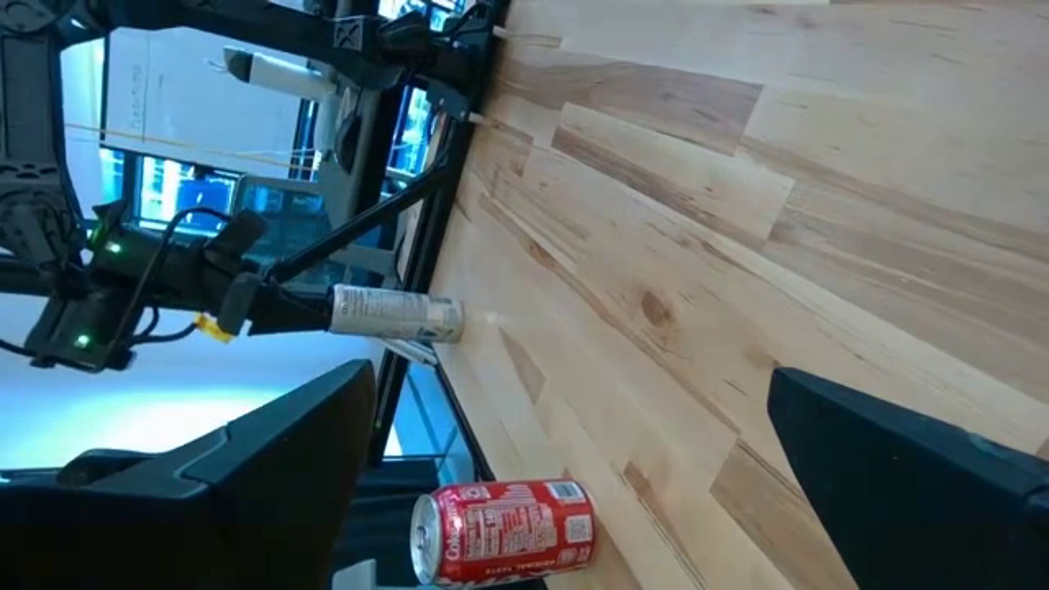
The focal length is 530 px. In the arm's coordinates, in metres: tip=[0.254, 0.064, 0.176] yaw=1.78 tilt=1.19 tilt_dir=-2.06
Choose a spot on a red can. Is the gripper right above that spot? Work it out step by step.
Red can: at (500, 533)
Spot straight below the gripper: (1017, 413)
Offset right in the picture ≈ -0.251 m
Offset up in the picture ≈ -0.066 m
Picture right, in the arm's axes = (cos(yaw), sin(yaw)) = (cos(1.78), sin(1.78)) = (-0.208, 0.978)
Picture up, in the arm's axes = (-sin(yaw), cos(yaw)) = (-0.978, -0.208)
Move = offset right · picture right + offset up · picture up = -0.251 · (-0.208, 0.978) + (-0.066) · (-0.978, -0.208) = (0.117, -0.232) m
New position = tip + move = (0.254, 0.064) + (0.117, -0.232) = (0.371, -0.168) m
Length of the move = √(0.117² + (-0.232)²) = 0.260 m
Lined up (within 0.02 m)? 0.260 ≥ 0.02, so no
